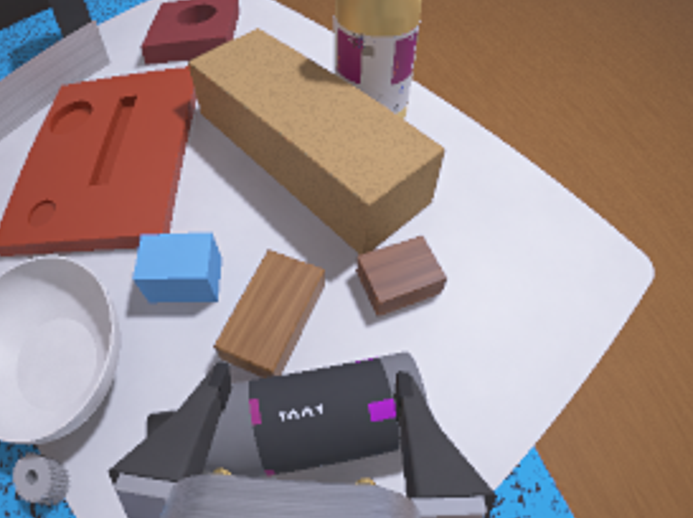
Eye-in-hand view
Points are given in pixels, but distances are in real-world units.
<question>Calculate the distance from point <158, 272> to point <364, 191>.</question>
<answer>4.9 in</answer>
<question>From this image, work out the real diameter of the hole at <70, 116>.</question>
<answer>1.7 in</answer>
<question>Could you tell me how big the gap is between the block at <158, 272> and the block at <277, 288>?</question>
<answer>0.8 in</answer>
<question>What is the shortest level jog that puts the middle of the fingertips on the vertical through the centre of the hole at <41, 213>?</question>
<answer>9.7 in</answer>
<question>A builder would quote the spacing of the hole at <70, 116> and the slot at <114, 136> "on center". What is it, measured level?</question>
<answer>2.5 in</answer>
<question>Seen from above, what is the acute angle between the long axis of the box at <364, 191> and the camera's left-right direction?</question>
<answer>47°</answer>
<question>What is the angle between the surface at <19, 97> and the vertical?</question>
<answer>0°</answer>
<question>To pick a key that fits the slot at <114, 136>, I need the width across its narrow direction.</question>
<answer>0.7 in</answer>
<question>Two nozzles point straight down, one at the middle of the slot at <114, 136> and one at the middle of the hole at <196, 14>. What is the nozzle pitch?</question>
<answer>6.7 in</answer>
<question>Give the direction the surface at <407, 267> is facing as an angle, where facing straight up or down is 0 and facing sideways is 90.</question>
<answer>0°</answer>
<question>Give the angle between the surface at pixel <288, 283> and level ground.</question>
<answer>0°</answer>
